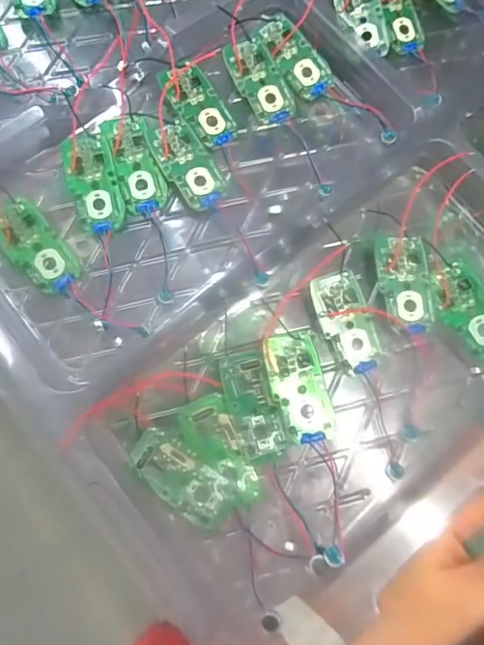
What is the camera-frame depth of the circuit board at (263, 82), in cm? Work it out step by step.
Opposite edges: (239, 42), (284, 122)
Actual size parallel to the image plane ≈ 3.9 cm
Size in the image = sqrt((284 - 239)^2 + (122 - 42)^2) = 92 px
Focal length ≈ 540 px
Depth = focal length * actual size / size in the image = 540 * 3.9 / 92 = 22.9 cm
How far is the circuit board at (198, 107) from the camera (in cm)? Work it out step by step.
Opposite edges: (170, 70), (220, 147)
Actual size parallel to the image plane ≈ 3.7 cm
Size in the image = sqrt((220 - 170)^2 + (147 - 70)^2) = 92 px
Depth = focal length * actual size / size in the image = 540 * 3.7 / 92 = 21.7 cm
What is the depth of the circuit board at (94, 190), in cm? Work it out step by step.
Opposite edges: (79, 133), (107, 233)
Actual size parallel to the image plane ≈ 4.0 cm
Size in the image = sqrt((107 - 79)^2 + (233 - 133)^2) = 104 px
Depth = focal length * actual size / size in the image = 540 * 4.0 / 104 = 20.8 cm
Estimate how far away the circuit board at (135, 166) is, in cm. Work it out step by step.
Opposite edges: (117, 118), (150, 215)
Actual size parallel to the image plane ≈ 4.0 cm
Size in the image = sqrt((150 - 117)^2 + (215 - 118)^2) = 102 px
Depth = focal length * actual size / size in the image = 540 * 4.0 / 102 = 21.2 cm
